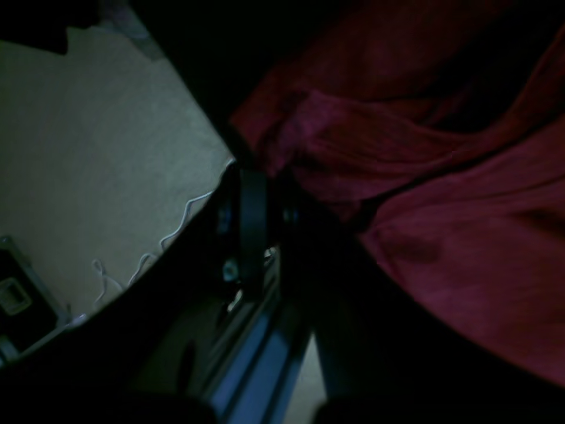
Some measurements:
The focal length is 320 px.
**What's the range from the camera to pixel column 518, row 270?
A: 8.6 cm
B: 15.3 cm
C: 27.0 cm
D: 47.8 cm**
B: 15.3 cm

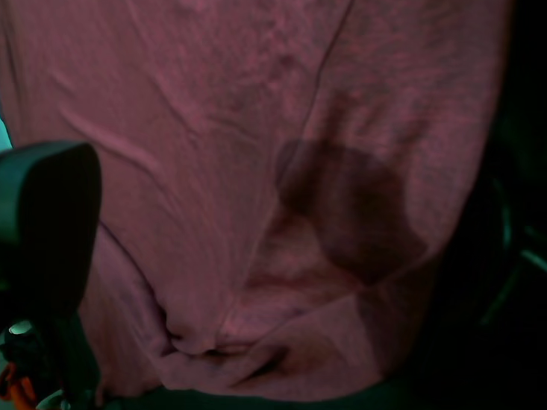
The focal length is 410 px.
**What's the range from the camera to pixel column 130, row 60?
A: 20.2 cm
B: 71.4 cm
C: 38.0 cm
D: 10.8 cm**
A: 20.2 cm

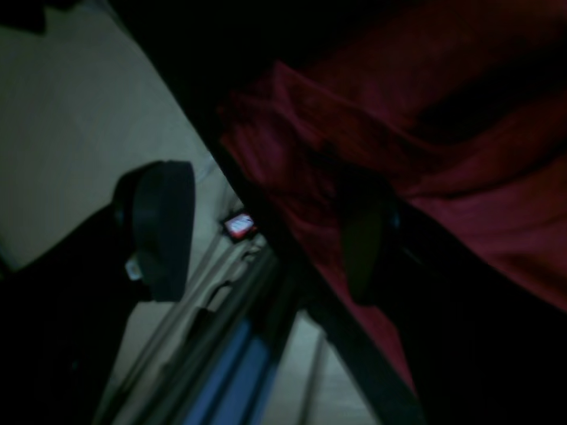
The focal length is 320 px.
**What's the range from the camera to pixel column 230, row 390?
A: 15.8 cm
B: 31.9 cm
C: 22.4 cm
D: 11.1 cm**
C: 22.4 cm

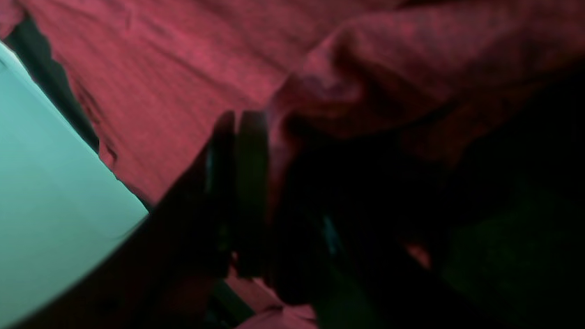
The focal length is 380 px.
**What's the range from the camera to pixel column 248, row 101?
A: 16.9 cm
B: 35.9 cm
C: 8.0 cm
D: 76.2 cm**
A: 16.9 cm

